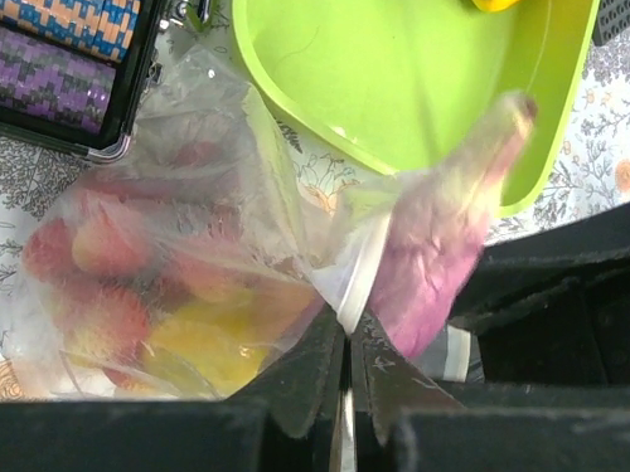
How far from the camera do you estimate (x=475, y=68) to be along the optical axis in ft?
1.576

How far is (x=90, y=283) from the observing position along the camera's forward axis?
31.7 centimetres

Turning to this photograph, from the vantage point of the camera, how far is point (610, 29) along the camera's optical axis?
0.557m

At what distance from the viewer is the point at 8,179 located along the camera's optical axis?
1.064 feet

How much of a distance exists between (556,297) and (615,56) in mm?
504

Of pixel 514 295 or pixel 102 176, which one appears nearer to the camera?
pixel 514 295

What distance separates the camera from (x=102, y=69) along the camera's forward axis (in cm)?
30.6

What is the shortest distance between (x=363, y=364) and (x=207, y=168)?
24.7 cm

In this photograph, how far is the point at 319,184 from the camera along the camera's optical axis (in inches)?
16.42

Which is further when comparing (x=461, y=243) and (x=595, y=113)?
(x=595, y=113)

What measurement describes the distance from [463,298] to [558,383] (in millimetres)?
48

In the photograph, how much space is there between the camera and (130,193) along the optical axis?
0.325 metres

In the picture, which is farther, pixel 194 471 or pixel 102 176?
pixel 102 176

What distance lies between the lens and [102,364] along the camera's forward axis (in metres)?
0.314

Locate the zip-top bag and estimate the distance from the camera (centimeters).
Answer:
(134, 247), 31.1 centimeters

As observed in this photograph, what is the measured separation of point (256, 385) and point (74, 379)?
273 millimetres

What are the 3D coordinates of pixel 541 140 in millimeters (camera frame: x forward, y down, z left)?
(429, -78, -185)

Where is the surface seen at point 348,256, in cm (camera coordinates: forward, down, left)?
(13.7, 0.5, -0.9)
